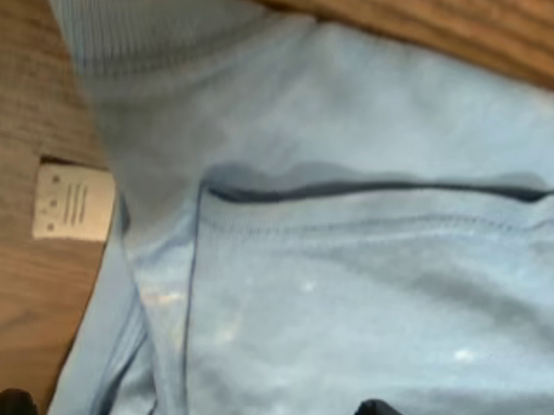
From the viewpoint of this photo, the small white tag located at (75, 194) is 6.5 inches away.
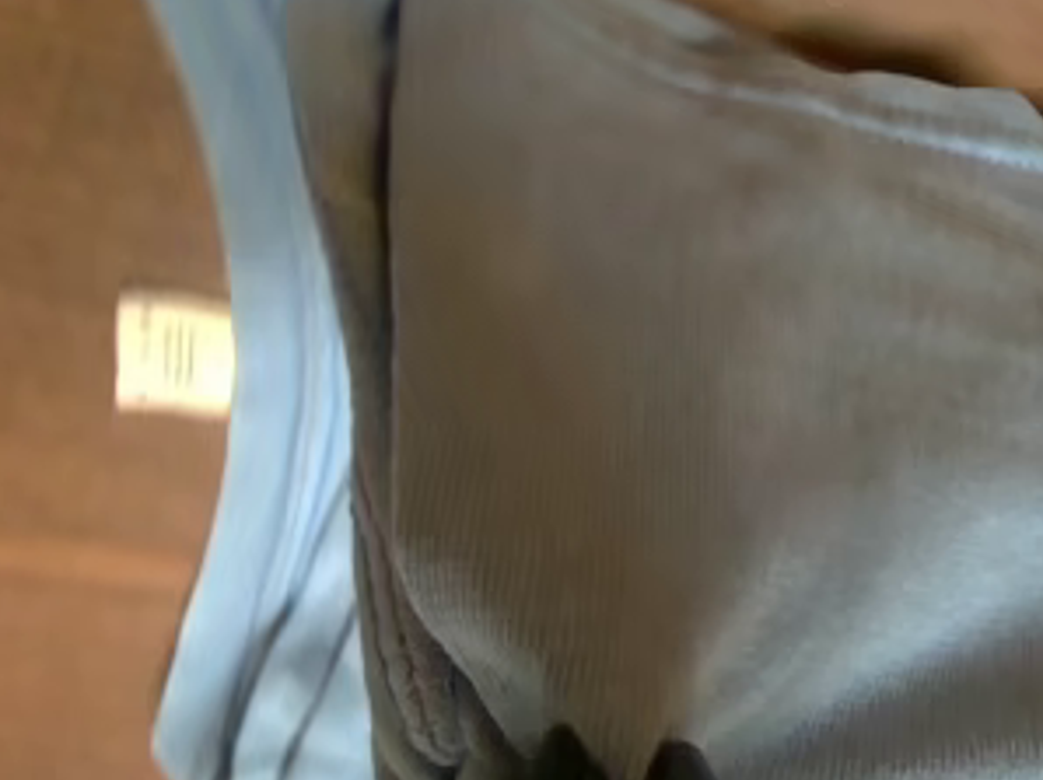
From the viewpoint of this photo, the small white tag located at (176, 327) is 8.9 inches away.
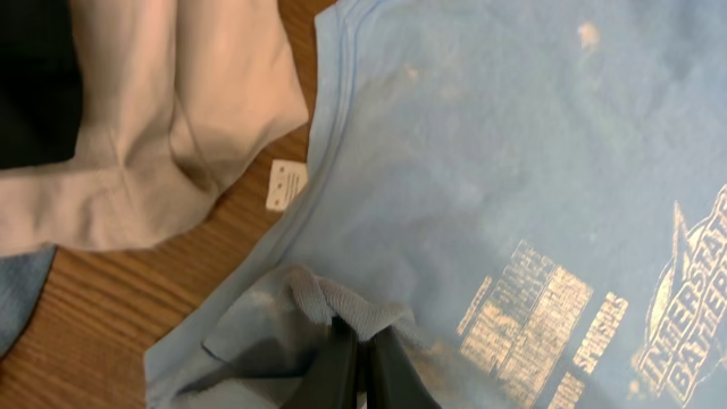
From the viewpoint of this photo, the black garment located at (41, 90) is 3.9 inches away.
